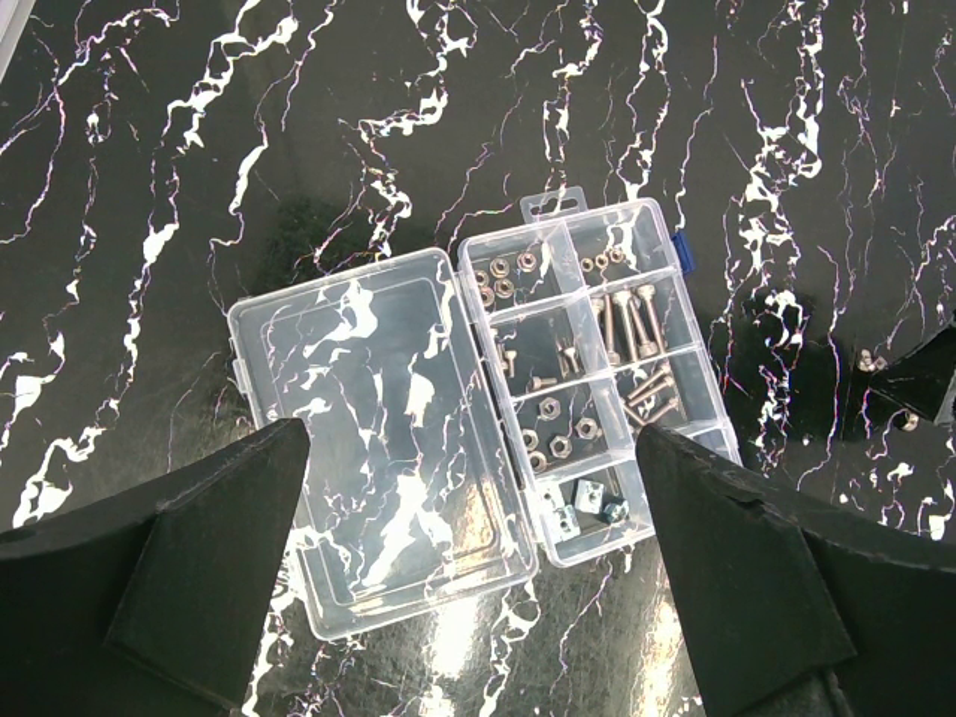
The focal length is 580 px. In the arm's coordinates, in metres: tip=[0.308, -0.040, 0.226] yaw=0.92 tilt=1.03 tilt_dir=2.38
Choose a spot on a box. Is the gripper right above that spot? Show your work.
Box: at (429, 511)
Going straight down, the gripper lands at: (409, 446)
Offset right in the image ≈ 0.013 m
Offset up in the image ≈ -0.039 m
Image right, in the arm's axes = (cos(yaw), sin(yaw)) = (cos(0.92), sin(0.92)) = (0.606, 0.796)
Image up, in the arm's axes = (-sin(yaw), cos(yaw)) = (-0.796, 0.606)
Move = offset right × image right + offset up × image up = 0.013 × (0.606, 0.796) + (-0.039) × (-0.796, 0.606) = (0.039, -0.013) m
New position = tip + move = (0.308, -0.040) + (0.039, -0.013) = (0.347, -0.053) m
Length of the move = √(0.039² + (-0.013)²) = 0.041 m
Lined up (within 0.02 m)? 0.041 ≥ 0.02, so no
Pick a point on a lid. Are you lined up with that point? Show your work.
Lid: at (363, 351)
Going straight down, the gripper lands at: (409, 446)
Offset right in the image ≈ -0.030 m
Offset up in the image ≈ 0.058 m
Image right, in the arm's axes = (cos(yaw), sin(yaw)) = (cos(0.92), sin(0.92)) = (0.606, 0.796)
Image up, in the arm's axes = (-sin(yaw), cos(yaw)) = (-0.796, 0.606)
Move = offset right × image right + offset up × image up = -0.030 × (0.606, 0.796) + 0.058 × (-0.796, 0.606) = (-0.064, 0.011) m
New position = tip + move = (0.308, -0.040) + (-0.064, 0.011) = (0.244, -0.029) m
Length of the move = √((-0.064)² + 0.011²) = 0.065 m
Lined up (within 0.02 m)? 0.065 ≥ 0.02, so no
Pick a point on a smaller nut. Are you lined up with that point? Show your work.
Smaller nut: at (559, 444)
Going straight down, the gripper lands at: (409, 446)
Offset right in the image ≈ 0.095 m
Offset up in the image ≈ 0.002 m
Image right, in the arm's axes = (cos(yaw), sin(yaw)) = (cos(0.92), sin(0.92)) = (0.606, 0.796)
Image up, in the arm's axes = (-sin(yaw), cos(yaw)) = (-0.796, 0.606)
Move = offset right × image right + offset up × image up = 0.095 × (0.606, 0.796) + 0.002 × (-0.796, 0.606) = (0.056, 0.077) m
New position = tip + move = (0.308, -0.040) + (0.056, 0.077) = (0.364, 0.037) m
Length of the move = √(0.056² + 0.077²) = 0.095 m
Lined up (within 0.02 m)? 0.095 ≥ 0.02, so no
